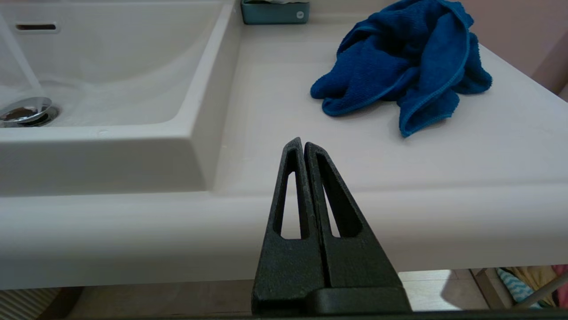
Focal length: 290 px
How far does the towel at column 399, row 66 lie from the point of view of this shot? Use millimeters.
Depth: 315 millimeters.
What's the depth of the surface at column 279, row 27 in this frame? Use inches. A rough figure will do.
It's 19 inches away.
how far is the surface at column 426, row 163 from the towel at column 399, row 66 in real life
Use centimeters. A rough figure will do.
Looks like 12 centimeters.
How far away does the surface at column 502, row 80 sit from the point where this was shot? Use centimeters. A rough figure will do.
The depth is 35 centimeters.
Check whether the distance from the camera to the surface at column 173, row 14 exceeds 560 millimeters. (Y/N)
N
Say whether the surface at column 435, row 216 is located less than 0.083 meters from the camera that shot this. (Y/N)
N
